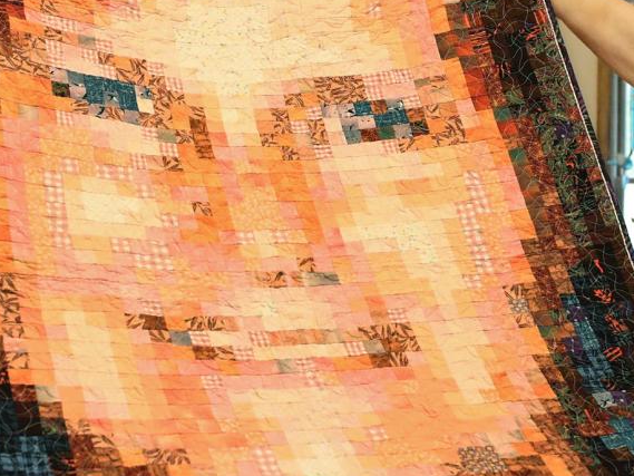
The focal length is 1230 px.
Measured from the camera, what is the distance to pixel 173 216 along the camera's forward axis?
162 cm

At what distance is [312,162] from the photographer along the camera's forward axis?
5.75 feet

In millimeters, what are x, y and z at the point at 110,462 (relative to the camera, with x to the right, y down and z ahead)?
(-221, 240, 1316)

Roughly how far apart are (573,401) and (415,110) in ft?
1.66

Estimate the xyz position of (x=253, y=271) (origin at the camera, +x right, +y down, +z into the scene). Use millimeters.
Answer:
(-84, 44, 1611)

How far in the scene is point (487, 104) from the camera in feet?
5.98

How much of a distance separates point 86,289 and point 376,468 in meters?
0.41

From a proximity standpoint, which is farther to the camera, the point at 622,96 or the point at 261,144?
the point at 622,96

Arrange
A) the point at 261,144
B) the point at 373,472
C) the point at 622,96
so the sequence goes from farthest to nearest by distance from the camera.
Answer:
1. the point at 622,96
2. the point at 261,144
3. the point at 373,472

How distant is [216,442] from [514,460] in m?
0.35

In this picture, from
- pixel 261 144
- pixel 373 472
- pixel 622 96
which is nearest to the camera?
pixel 373 472

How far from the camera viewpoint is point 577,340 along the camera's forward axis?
1.62m

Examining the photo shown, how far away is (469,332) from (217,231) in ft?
1.17

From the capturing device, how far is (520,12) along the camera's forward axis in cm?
187

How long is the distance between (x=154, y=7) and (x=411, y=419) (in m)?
0.74

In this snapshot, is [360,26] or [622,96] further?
[622,96]

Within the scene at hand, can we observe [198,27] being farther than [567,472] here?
Yes

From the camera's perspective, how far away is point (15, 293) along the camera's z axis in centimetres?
143

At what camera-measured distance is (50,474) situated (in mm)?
1269

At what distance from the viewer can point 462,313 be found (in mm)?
1630

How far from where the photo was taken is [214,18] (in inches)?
72.7

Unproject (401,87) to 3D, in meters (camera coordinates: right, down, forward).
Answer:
(0.13, -0.22, 1.84)

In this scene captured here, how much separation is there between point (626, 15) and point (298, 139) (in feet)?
2.30
